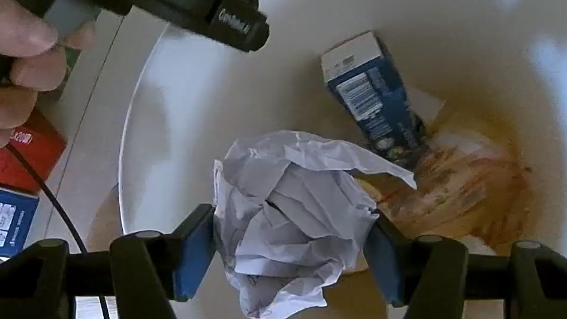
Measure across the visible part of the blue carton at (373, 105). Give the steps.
Actual size ≈ 4.3 cm
Edges: (352, 117), (405, 90)
Apparent size = sqrt((405 - 352)^2 + (117 - 90)^2) = 59 px
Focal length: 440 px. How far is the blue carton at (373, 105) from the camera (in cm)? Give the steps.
Depth = focal length * actual size / apparent size = 440 * 4.3 / 59 = 32.1 cm
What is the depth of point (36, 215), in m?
0.52
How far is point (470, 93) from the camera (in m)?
0.32
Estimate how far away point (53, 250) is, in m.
0.08
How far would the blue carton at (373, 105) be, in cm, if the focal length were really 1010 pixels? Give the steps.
Depth = focal length * actual size / apparent size = 1010 * 4.3 / 59 = 73.6 cm
